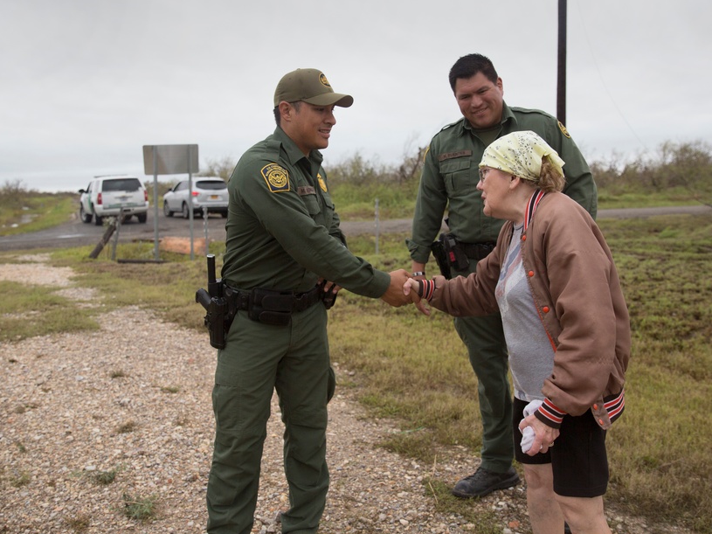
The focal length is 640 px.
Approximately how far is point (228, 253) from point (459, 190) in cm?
139

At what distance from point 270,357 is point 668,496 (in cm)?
225

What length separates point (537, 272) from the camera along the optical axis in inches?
86.4

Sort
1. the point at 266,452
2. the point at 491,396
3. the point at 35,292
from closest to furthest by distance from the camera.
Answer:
1. the point at 491,396
2. the point at 266,452
3. the point at 35,292

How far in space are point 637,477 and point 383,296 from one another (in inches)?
70.5

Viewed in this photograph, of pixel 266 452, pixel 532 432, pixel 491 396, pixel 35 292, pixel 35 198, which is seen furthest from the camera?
pixel 35 198

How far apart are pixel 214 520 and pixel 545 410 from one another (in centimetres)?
153

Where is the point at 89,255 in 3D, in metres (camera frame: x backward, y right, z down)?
(-14.90, -6.09, -0.26)

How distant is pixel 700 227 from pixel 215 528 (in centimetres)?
1354

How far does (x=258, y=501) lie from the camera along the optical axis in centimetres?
353

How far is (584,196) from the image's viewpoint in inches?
134

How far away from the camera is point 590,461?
214 cm

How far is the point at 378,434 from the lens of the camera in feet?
14.5

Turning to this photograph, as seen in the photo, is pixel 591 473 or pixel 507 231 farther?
pixel 507 231

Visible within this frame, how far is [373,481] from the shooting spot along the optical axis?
373 cm

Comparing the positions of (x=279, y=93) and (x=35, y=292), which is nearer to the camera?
(x=279, y=93)

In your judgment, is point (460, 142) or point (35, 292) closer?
point (460, 142)

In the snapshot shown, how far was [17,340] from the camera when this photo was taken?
23.1 feet

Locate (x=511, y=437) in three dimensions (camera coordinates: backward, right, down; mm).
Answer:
(-3540, 867, 949)

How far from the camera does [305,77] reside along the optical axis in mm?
2860

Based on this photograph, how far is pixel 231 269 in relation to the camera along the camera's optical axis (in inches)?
115

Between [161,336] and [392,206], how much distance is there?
16967mm

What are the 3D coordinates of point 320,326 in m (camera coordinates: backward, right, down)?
(-3.01, -0.17, 0.28)
